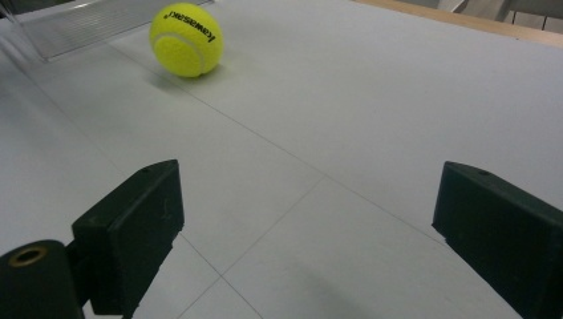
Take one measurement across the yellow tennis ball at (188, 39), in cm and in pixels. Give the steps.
True size: about 6.4 cm
Edges: (150, 39), (222, 39)
Apparent size = 222 - 150 = 72 px
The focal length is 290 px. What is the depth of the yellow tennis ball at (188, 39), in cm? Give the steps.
Distance from the camera = focal length * true size / apparent size = 290 * 6.4 / 72 = 25.8 cm
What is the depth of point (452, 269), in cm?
15.2
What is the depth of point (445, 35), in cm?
33.7
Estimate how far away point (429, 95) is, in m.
0.258
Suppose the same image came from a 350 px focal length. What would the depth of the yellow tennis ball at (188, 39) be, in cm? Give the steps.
Distance from the camera = focal length * true size / apparent size = 350 * 6.4 / 72 = 31.1 cm
